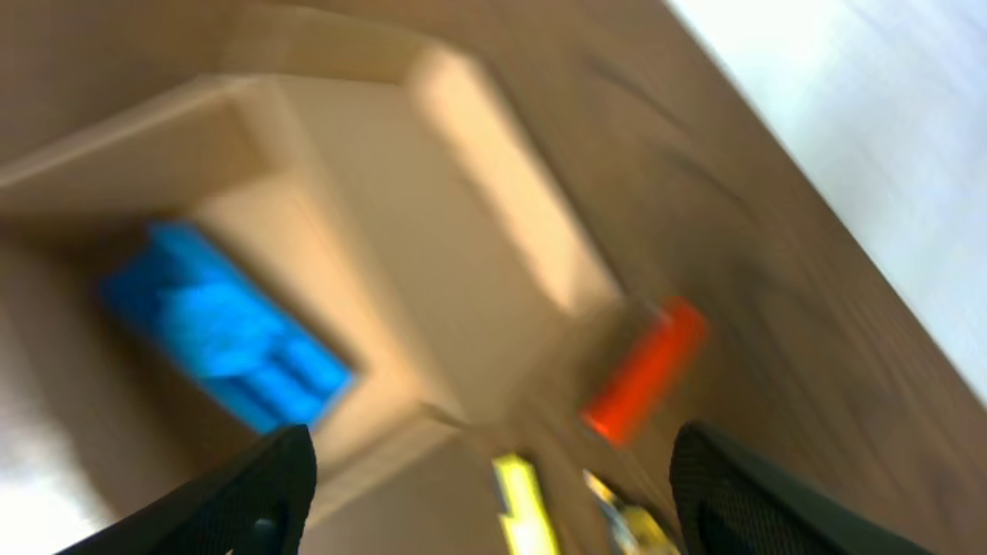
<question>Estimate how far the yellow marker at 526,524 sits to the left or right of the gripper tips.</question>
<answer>About 2.2 cm right.</answer>
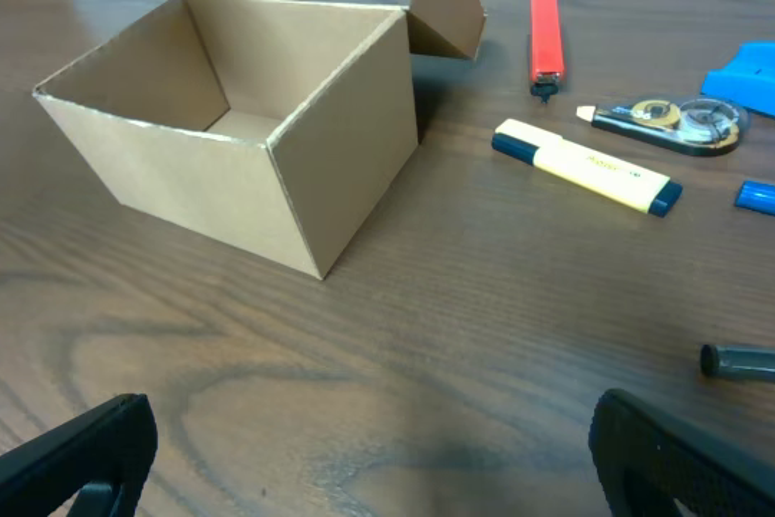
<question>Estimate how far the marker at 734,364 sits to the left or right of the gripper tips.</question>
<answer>About 15.5 cm right.</answer>
